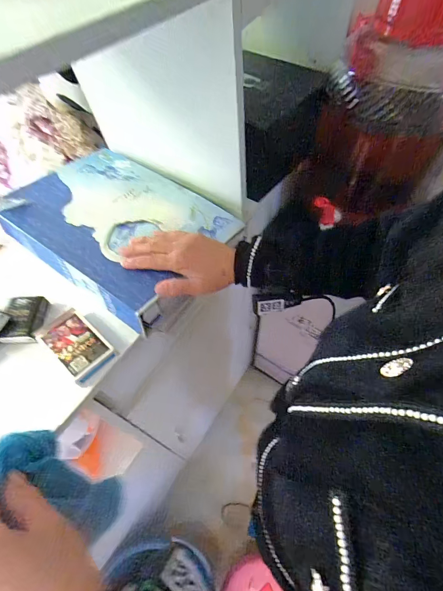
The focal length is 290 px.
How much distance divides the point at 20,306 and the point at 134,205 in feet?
0.745

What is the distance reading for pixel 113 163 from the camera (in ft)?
1.928

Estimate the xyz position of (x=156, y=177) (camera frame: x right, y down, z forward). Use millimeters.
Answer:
(-115, -209, 562)

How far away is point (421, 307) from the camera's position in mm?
280

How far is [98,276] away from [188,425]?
865 millimetres

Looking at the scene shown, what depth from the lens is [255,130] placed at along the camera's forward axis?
50.7 centimetres

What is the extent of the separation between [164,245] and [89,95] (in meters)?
0.341

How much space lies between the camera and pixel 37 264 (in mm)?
518

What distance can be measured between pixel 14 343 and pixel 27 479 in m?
0.233

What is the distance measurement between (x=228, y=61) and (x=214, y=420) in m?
1.095

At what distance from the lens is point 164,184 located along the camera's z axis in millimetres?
547

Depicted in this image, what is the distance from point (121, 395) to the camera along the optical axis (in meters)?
0.512

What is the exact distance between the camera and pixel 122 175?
565 millimetres

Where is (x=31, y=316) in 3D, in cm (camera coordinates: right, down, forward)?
(-25.8, 3.1, 42.1)

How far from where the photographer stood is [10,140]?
0.929 m

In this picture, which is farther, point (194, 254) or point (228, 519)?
point (228, 519)

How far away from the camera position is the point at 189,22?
1.151 feet

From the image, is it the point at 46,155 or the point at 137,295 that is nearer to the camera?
the point at 137,295

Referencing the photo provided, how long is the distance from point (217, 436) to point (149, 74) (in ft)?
3.640

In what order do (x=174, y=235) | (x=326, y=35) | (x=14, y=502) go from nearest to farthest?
(x=14, y=502) → (x=174, y=235) → (x=326, y=35)

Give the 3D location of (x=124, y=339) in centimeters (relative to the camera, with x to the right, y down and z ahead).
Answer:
(-13.2, 6.2, 41.3)

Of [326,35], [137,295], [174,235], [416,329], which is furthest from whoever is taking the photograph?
[326,35]

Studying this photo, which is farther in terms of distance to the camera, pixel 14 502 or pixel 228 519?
pixel 228 519
